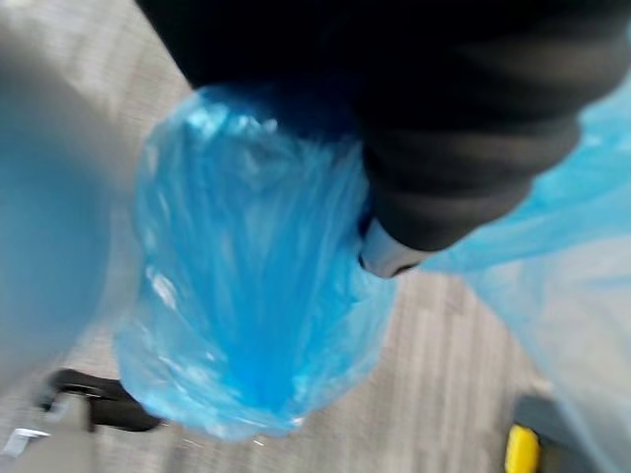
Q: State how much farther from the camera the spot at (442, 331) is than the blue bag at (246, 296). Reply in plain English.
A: Close to 27.2 inches.
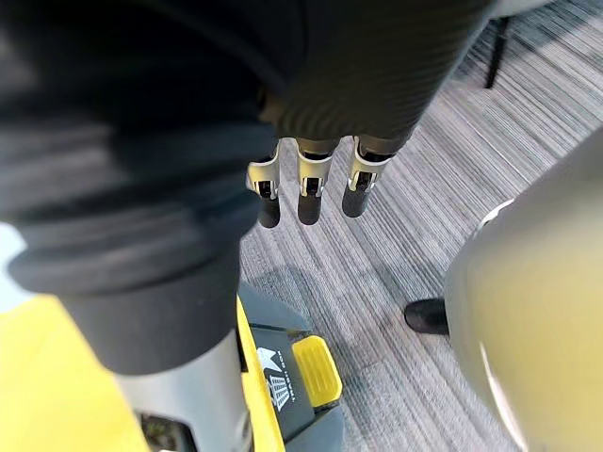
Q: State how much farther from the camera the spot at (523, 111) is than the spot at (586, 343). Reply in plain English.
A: Close to 18.3 inches.
